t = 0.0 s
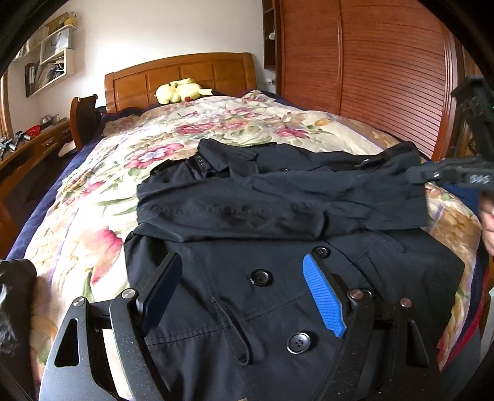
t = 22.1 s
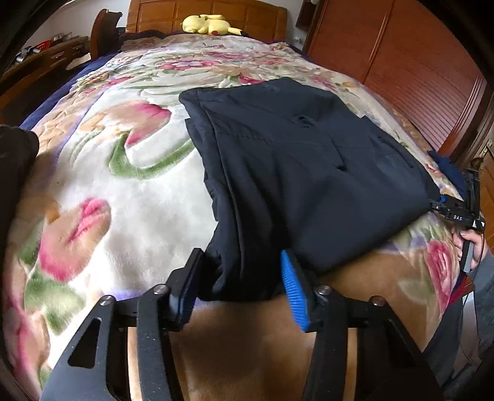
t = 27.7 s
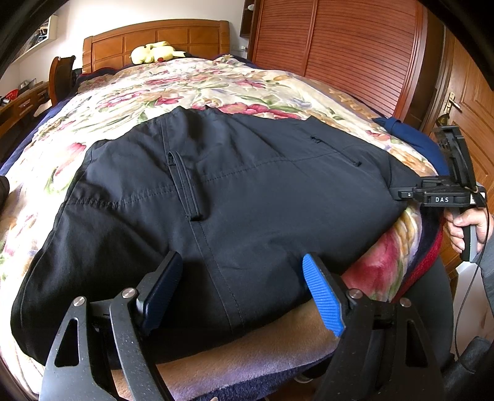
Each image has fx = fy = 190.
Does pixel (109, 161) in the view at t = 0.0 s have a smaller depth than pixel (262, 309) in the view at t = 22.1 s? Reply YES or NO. NO
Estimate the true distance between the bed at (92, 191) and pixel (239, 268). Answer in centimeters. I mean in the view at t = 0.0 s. 46.9 cm
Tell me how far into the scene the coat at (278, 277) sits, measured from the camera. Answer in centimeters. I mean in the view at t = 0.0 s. 21.4 cm
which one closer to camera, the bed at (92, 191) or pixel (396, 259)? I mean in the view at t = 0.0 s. pixel (396, 259)
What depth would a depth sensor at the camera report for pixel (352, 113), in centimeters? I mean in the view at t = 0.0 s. 84.3 cm
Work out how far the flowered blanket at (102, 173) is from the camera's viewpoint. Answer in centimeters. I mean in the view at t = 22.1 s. 15.2 cm
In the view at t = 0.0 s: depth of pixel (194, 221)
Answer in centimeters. 28.2 cm
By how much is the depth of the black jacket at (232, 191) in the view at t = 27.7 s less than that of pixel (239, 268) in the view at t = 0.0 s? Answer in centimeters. 7.1 cm
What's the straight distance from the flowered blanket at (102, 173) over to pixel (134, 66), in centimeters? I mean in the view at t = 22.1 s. 56.9 cm
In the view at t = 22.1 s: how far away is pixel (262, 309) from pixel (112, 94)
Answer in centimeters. 43.4 cm
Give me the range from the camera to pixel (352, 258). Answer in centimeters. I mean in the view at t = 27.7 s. 13.0 cm
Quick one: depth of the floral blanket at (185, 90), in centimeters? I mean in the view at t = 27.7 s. 55.6 cm
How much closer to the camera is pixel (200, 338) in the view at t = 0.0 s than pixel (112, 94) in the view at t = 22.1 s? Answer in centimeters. 11.8 cm
